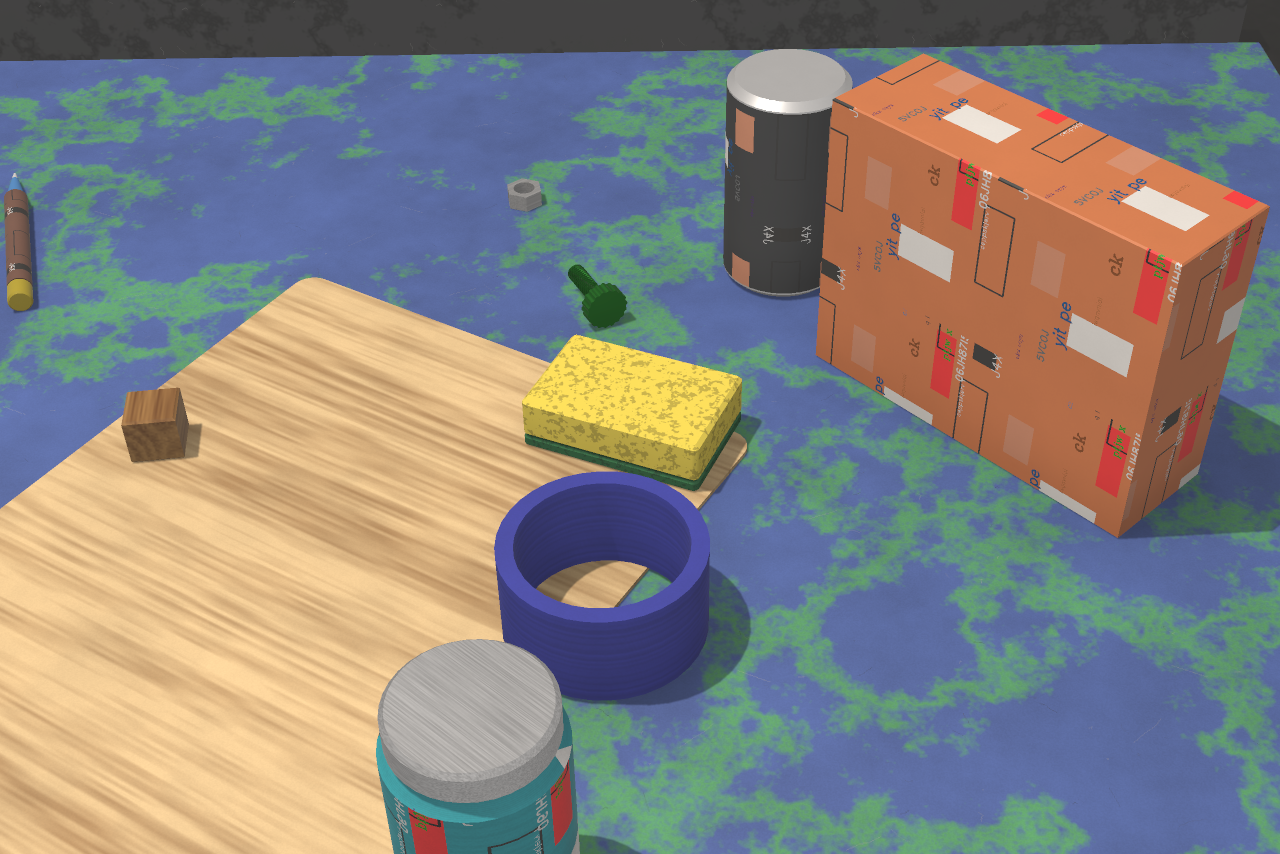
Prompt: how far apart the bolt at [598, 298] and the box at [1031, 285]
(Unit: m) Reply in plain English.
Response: A string stretched from the bolt at [598, 298] to the box at [1031, 285] would measure 0.248m.

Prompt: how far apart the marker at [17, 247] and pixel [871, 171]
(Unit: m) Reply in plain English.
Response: A string stretched from the marker at [17, 247] to pixel [871, 171] would measure 0.496m.

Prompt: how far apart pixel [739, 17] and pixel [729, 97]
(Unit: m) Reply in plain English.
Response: A string stretched from pixel [739, 17] to pixel [729, 97] would measure 0.362m.

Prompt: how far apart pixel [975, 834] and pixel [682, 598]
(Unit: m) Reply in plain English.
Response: A string stretched from pixel [975, 834] to pixel [682, 598] would measure 0.148m.

